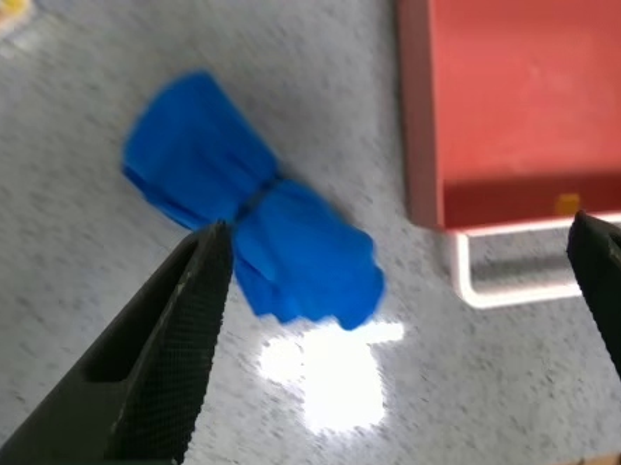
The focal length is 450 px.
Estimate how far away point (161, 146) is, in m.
0.23
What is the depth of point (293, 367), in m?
0.30
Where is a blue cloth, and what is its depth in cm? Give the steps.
Position in the image: (199, 161)
Endpoints: (148, 108), (360, 324)
Apparent size = sqrt((360 - 148)^2 + (324 - 108)^2) = 303 px
Physical size ≈ 16.5 cm
Depth = focal length * physical size / apparent size = 450 * 16.5 / 303 = 24.5 cm
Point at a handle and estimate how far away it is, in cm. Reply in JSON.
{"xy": [520, 294], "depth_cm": 29.2}
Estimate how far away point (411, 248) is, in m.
0.31
